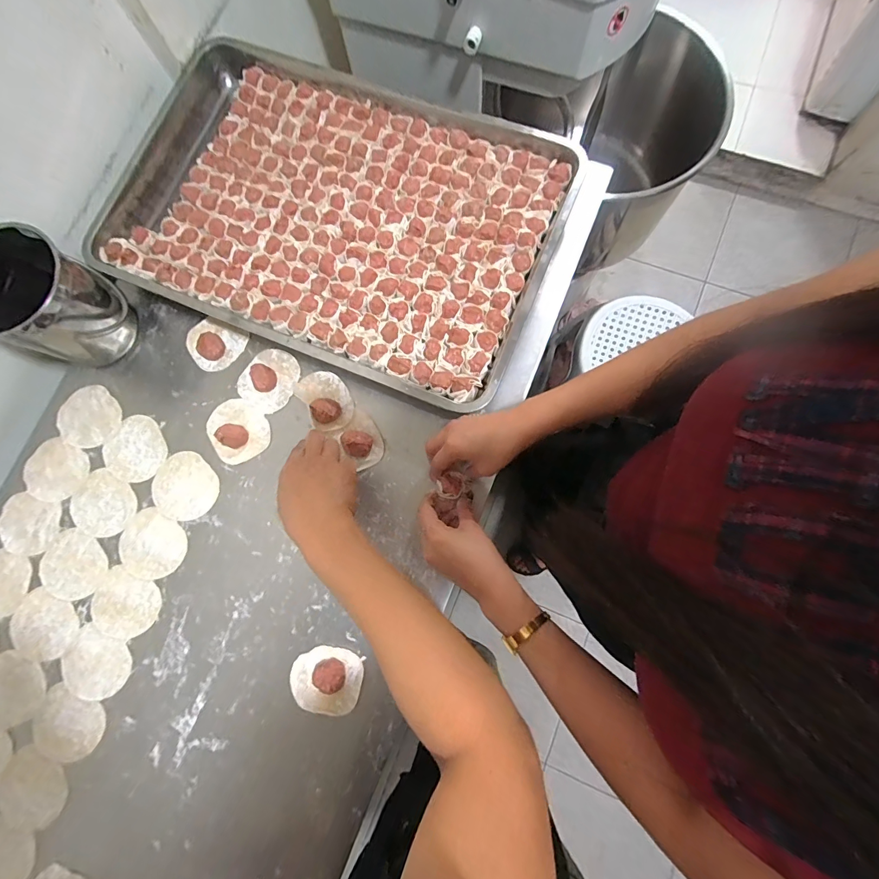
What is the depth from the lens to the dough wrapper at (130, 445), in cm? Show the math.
Edge pixels: (157, 423), (114, 476)
Physical size across the line of sight ≈ 9.0 cm
Size in pixels = √((157 - 114)² + (476 - 423)²) = 68 px
Focal length ≈ 410 px
Distance from the camera = focal length × physical size / size in pixels = 410 × 9.0 / 68 = 54.3 cm
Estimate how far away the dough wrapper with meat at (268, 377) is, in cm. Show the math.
Edge pixels: (288, 352), (253, 404)
Physical size across the line of sight ≈ 8.3 cm
Size in pixels = √((288 - 253)² + (404 - 352)²) = 63 px
Distance from the camera = focal length × physical size / size in pixels = 410 × 8.3 / 63 = 54.0 cm
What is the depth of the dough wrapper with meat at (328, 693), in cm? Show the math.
Edge pixels: (288, 681), (363, 681)
Physical size across the line of sight ≈ 8.6 cm
Size in pixels = 363 - 288 = 75 px
Distance from the camera = focal length × physical size / size in pixels = 410 × 8.6 / 75 = 47.0 cm
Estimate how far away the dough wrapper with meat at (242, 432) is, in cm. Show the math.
Edge pixels: (225, 401), (253, 458)
Physical size across the line of sight ≈ 8.2 cm
Size in pixels = √((253 - 225)² + (458 - 401)²) = 64 px
Distance from the camera = focal length × physical size / size in pixels = 410 × 8.2 / 64 = 52.5 cm
